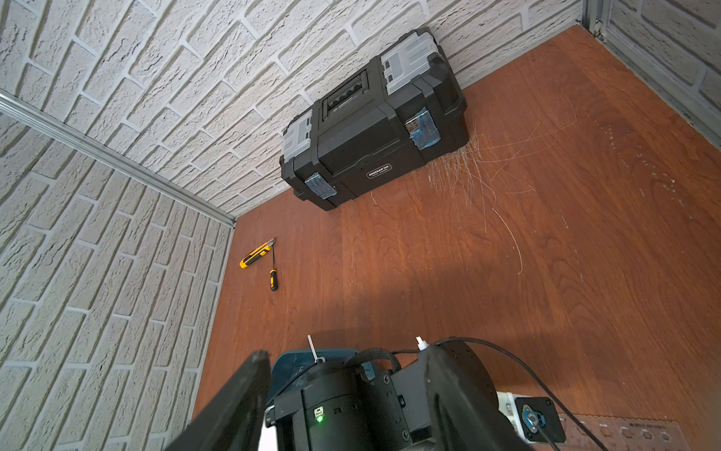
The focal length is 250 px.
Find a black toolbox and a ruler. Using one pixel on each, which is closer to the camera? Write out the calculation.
Black toolbox: at (386, 123), depth ≈ 47.1 cm
Ruler: at (624, 434), depth ≈ 27.7 cm
Comparison: 27.7 < 47.1
Closer to the camera: ruler
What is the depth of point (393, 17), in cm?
52.2
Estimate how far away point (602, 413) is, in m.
0.291
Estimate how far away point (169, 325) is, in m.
0.767
